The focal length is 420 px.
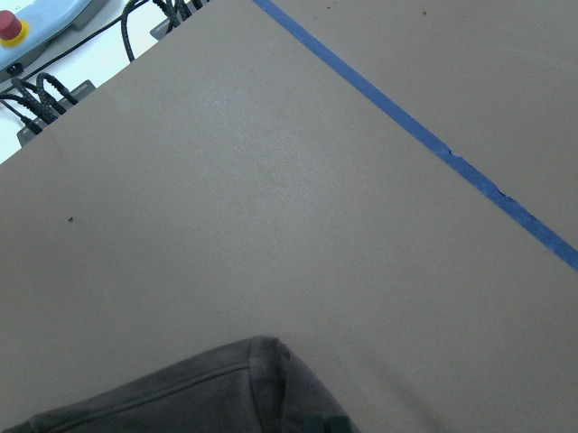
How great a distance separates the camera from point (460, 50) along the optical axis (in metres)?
0.300

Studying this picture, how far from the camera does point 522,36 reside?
0.297 meters

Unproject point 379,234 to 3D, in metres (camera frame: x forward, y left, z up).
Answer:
(0.261, -0.056, -0.012)

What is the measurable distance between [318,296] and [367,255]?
0.128ft

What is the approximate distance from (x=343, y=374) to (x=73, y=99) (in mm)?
345

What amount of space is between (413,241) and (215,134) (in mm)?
156

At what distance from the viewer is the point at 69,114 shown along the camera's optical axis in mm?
324

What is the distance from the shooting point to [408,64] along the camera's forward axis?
30.1 cm

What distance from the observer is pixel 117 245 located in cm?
28.0

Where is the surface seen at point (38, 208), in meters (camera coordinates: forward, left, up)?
(0.297, 0.179, 0.005)

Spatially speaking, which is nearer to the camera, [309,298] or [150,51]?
[309,298]

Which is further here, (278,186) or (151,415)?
(278,186)

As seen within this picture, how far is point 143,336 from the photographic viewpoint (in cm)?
25.7

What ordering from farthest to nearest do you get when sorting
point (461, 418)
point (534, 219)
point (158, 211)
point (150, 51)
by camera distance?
point (150, 51) → point (158, 211) → point (534, 219) → point (461, 418)

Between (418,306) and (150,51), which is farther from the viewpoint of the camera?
(150,51)

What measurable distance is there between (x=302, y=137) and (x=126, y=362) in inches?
7.21

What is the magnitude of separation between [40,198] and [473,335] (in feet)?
0.987

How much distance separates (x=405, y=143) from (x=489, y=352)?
137 mm

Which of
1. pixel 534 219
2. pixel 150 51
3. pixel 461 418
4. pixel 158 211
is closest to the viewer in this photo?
pixel 461 418

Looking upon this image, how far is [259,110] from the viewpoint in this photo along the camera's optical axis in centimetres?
30.3

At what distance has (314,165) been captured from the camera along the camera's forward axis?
283mm

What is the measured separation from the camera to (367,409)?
0.228 metres

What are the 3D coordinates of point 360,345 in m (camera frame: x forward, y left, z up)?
(0.240, -0.041, -0.075)
